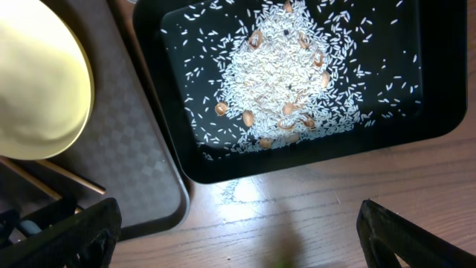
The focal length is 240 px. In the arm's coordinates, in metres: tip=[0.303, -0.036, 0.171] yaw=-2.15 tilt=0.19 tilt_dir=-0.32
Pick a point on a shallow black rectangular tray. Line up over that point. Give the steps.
Shallow black rectangular tray: at (439, 115)
Going straight down, the gripper lands at: (244, 124)
Error right in the image ≈ 0.192 m
Error up in the image ≈ 0.017 m
Image right, in the arm's axes = (cos(yaw), sin(yaw)) = (cos(-2.15), sin(-2.15)) = (-0.547, -0.837)
Image up, in the arm's axes = (-sin(yaw), cos(yaw)) = (0.837, -0.547)
Move = error right · image right + error up · image up = 0.192 · (-0.547, -0.837) + 0.017 · (0.837, -0.547) = (-0.091, -0.170) m
Goal = tip + move = (0.303, -0.036) + (-0.091, -0.170) = (0.212, -0.206) m
Distance to move = √((-0.091)² + (-0.170)²) = 0.193 m
Lined up before the move (within 0.02 m)? 0.193 ≥ 0.02, so no
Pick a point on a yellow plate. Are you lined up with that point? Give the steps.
Yellow plate: at (47, 86)
Going straight down, the gripper lands at: (244, 124)
Error right in the image ≈ -0.226 m
Error up in the image ≈ 0.040 m
Image right, in the arm's axes = (cos(yaw), sin(yaw)) = (cos(-2.15), sin(-2.15)) = (-0.547, -0.837)
Image up, in the arm's axes = (-sin(yaw), cos(yaw)) = (0.837, -0.547)
Move = error right · image right + error up · image up = -0.226 · (-0.547, -0.837) + 0.040 · (0.837, -0.547) = (0.157, 0.167) m
Goal = tip + move = (0.303, -0.036) + (0.157, 0.167) = (0.460, 0.131) m
Distance to move = √(0.157² + 0.167²) = 0.229 m
Lined up (within 0.02 m)? 0.229 ≥ 0.02, so no
